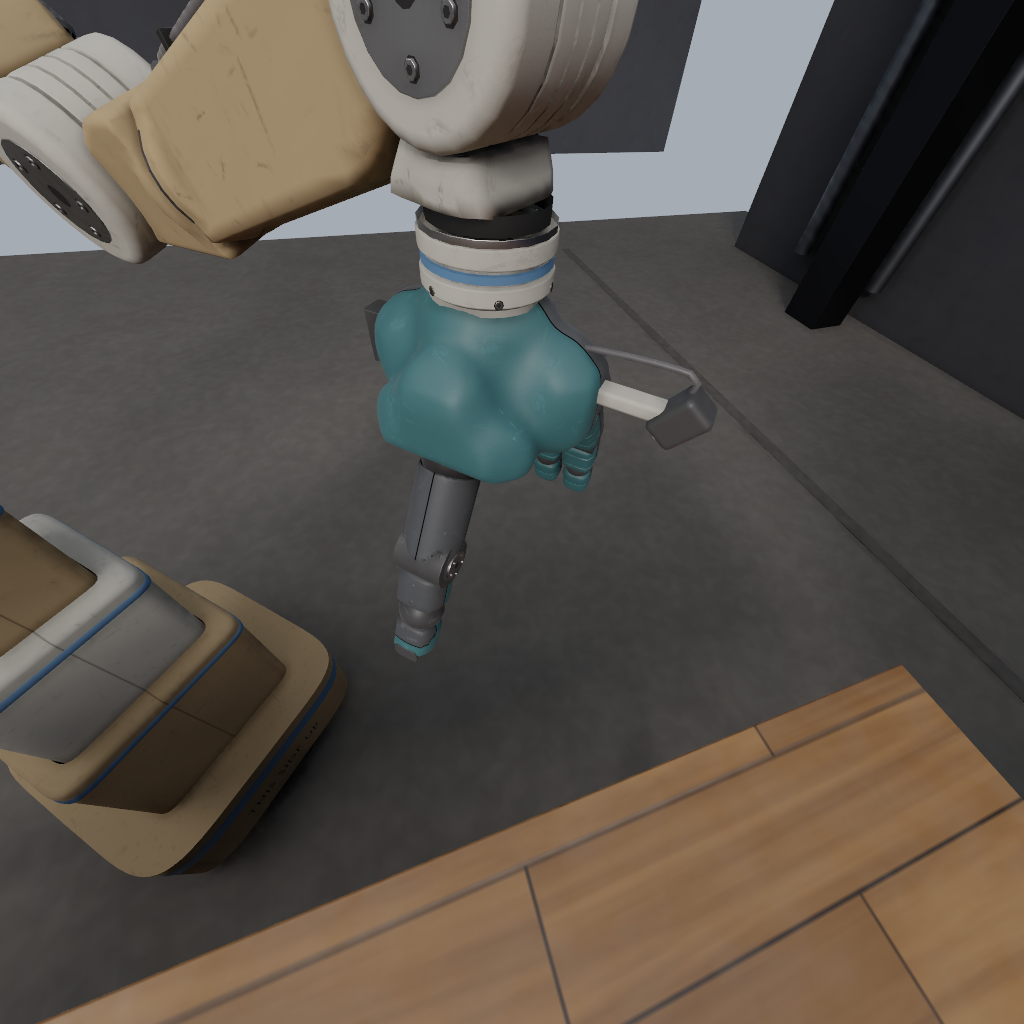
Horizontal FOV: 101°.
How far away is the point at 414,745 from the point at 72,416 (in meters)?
2.066

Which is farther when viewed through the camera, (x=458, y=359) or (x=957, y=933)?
(x=957, y=933)

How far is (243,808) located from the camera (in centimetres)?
89.8

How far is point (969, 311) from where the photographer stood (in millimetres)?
2257

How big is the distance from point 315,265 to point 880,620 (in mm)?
3611

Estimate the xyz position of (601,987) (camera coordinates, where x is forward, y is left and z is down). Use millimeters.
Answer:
(268, -57, 301)

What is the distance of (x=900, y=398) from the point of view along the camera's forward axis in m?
2.222

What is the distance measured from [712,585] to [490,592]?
2.484 ft

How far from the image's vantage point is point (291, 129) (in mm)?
169

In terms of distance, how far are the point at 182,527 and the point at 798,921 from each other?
1.827 m

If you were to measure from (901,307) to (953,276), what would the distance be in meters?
0.259

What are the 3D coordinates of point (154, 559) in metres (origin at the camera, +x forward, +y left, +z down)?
(1.406, 1.187, 0.158)

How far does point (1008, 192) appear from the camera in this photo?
2036 millimetres

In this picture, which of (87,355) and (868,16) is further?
(868,16)

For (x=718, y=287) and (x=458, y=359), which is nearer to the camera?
(x=458, y=359)

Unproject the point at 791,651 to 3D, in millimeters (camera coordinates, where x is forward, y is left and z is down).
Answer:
(1310, -864, 431)

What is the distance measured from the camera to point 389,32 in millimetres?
117

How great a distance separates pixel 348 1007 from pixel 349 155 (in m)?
0.450

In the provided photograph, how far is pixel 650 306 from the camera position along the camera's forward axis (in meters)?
2.758

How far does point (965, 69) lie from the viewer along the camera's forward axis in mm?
1797

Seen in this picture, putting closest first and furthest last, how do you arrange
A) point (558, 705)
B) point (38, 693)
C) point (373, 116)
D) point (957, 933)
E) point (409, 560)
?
point (373, 116)
point (409, 560)
point (957, 933)
point (38, 693)
point (558, 705)

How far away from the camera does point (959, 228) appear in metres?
2.224

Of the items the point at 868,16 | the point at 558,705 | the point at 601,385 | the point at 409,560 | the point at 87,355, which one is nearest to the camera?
the point at 601,385
